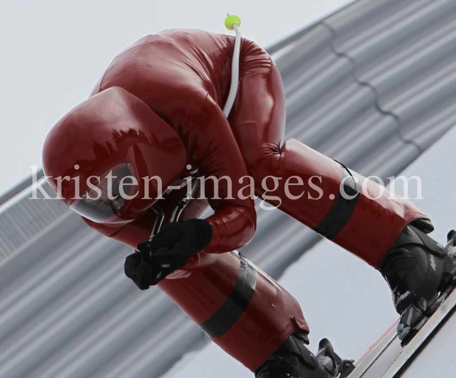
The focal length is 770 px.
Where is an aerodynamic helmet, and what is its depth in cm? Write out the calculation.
Pixel: (112, 156)
Edge pixels: (44, 170), (182, 144)
Apparent span = √((182 - 44)² + (170 - 144)²) = 140 px
True span ≈ 33.5 cm
Distance = focal length · true span / apparent span = 770 · 33.5 / 140 = 184.2 cm
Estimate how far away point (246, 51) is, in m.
2.230
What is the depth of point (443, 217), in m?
2.771
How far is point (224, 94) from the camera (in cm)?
213.7
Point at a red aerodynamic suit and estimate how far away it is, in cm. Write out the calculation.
Pixel: (238, 155)
Edge pixels: (172, 30), (306, 331)
Apparent span = √((306 - 172)² + (331 - 30)²) = 329 px
True span ≈ 89.7 cm
Distance = focal length · true span / apparent span = 770 · 89.7 / 329 = 209.9 cm
